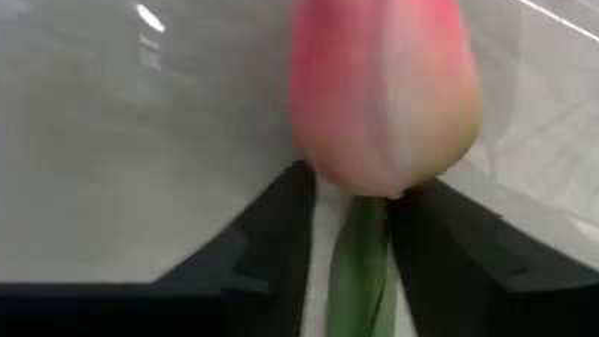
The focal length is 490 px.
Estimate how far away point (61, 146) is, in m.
0.098
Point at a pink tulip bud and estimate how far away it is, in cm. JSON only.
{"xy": [383, 78], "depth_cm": 8.0}
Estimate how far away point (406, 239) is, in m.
0.092
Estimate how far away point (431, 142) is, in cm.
8.4
